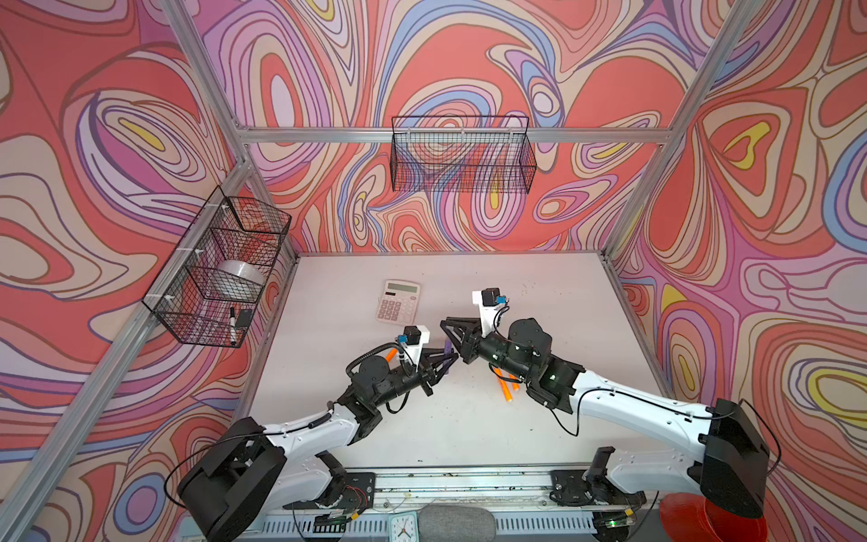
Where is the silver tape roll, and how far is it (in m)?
(248, 272), 0.746 m
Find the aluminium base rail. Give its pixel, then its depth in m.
(510, 488), 0.760 m
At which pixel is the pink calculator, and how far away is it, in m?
(397, 304), 1.063 m
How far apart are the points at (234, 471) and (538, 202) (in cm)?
107.7
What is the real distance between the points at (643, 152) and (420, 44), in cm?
71.2
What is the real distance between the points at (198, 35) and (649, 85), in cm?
109.7
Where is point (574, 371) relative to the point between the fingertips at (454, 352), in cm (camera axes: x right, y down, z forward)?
19.7, -0.4, -17.4
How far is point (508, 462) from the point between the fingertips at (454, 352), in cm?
30.6
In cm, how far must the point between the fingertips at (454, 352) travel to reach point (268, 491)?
42.4
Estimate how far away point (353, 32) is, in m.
0.772
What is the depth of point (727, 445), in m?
0.412
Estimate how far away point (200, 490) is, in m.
0.420
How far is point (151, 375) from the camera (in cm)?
64.8
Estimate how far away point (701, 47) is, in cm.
79.3
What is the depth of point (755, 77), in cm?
71.2
